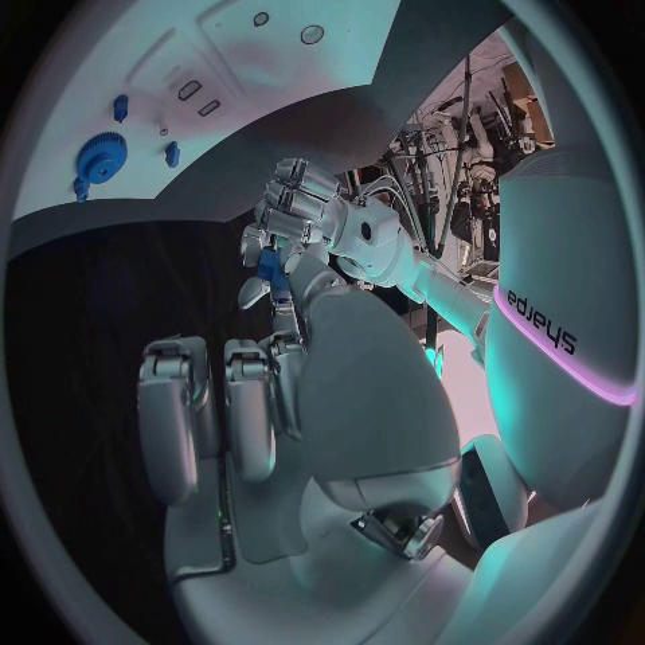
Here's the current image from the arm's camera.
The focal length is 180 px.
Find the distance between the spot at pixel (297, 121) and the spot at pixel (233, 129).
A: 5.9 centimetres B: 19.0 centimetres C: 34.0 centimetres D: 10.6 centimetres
D
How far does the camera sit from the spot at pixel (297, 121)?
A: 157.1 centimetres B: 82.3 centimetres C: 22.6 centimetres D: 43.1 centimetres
C
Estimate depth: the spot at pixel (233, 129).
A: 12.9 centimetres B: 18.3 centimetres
B
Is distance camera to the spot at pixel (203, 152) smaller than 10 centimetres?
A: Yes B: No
B
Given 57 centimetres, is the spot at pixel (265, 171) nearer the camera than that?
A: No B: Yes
B
